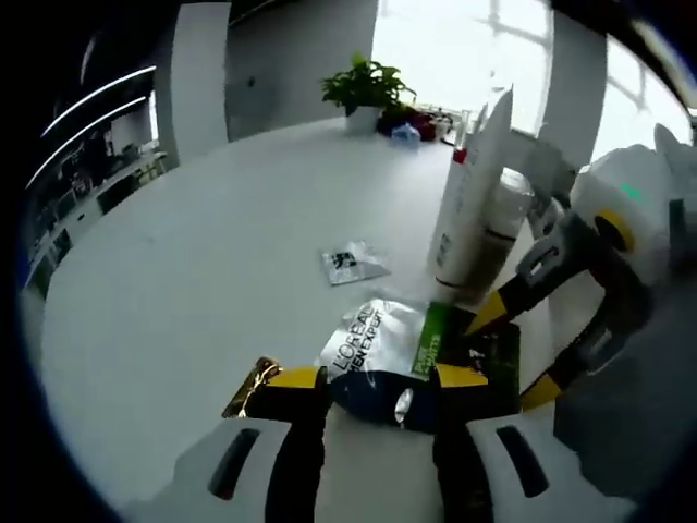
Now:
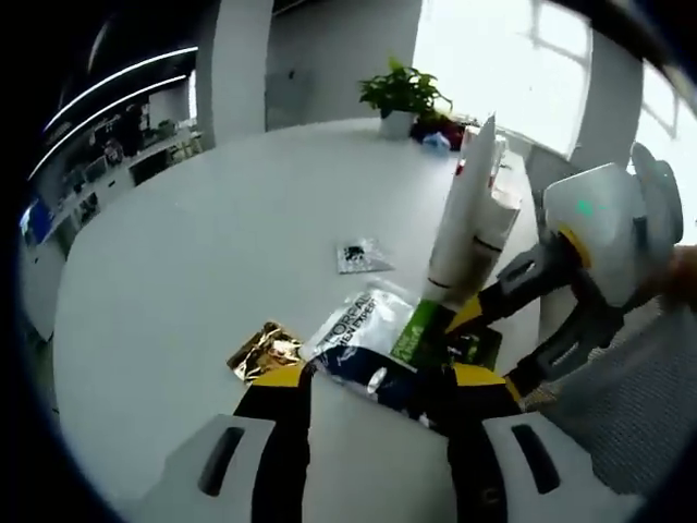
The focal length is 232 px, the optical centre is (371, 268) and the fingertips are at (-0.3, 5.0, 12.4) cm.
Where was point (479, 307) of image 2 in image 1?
[502, 304]
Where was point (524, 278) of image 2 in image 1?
[547, 267]
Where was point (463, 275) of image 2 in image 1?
[474, 271]
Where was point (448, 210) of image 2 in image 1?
[451, 200]
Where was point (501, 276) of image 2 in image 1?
[521, 267]
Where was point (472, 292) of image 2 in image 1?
[484, 289]
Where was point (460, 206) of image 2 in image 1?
[469, 193]
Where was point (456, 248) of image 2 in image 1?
[467, 242]
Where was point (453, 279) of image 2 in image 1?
[463, 277]
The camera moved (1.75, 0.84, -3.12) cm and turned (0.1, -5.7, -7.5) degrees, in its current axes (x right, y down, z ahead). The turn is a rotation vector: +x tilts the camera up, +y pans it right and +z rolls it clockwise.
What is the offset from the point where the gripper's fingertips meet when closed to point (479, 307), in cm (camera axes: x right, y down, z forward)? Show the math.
Match in image 1: (502, 304)
Lens distortion: too large to triangulate
Estimated depth: about 17.1 cm
Right of the camera: about 8.8 cm
Down from the camera: about 3.2 cm
Offset = (right, down, depth) - fingertips = (8.8, 3.2, 17.1) - (-0.3, 5.0, 12.4) = (9.1, -1.8, 4.7) cm
Between the fingers? no
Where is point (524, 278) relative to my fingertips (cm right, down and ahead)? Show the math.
Match in image 1: (547, 267)
Lens distortion: too large to triangulate
Estimated depth: about 14.6 cm
Right of the camera: about 11.5 cm
Down from the camera: about 0.8 cm
Offset = (right, down, depth) - fingertips = (11.5, 0.8, 14.6) - (-0.3, 5.0, 12.4) = (11.8, -4.2, 2.2) cm
Between the fingers? no
